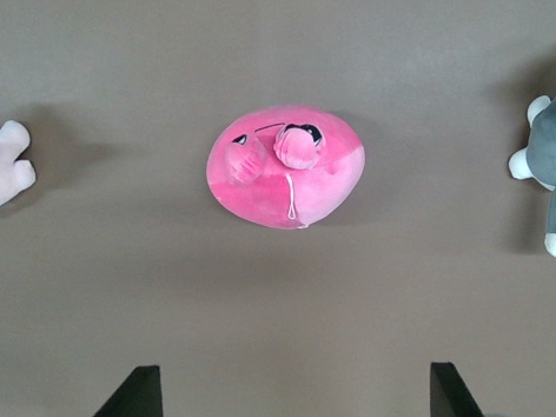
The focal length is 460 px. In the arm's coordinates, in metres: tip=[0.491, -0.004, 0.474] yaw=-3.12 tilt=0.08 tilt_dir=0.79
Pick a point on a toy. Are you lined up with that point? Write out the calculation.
Toy: at (286, 166)
Spot straight below the gripper: (332, 202)
Offset right in the image ≈ -0.045 m
Offset up in the image ≈ 0.046 m
Image right, in the arm's axes = (cos(yaw), sin(yaw)) = (cos(-3.12), sin(-3.12)) = (-1.000, -0.022)
Image up, in the arm's axes = (-sin(yaw), cos(yaw)) = (0.022, -1.000)
Move = offset right * image right + offset up * image up = -0.045 * (-1.000, -0.022) + 0.046 * (0.022, -1.000) = (0.046, -0.045) m
Target = tip + move = (0.491, -0.004) + (0.046, -0.045) = (0.537, -0.049) m
Length of the move = sqrt(0.046^2 + (-0.045)^2) = 0.064 m
Lined up (within 0.02 m)? 0.064 >= 0.02, so no
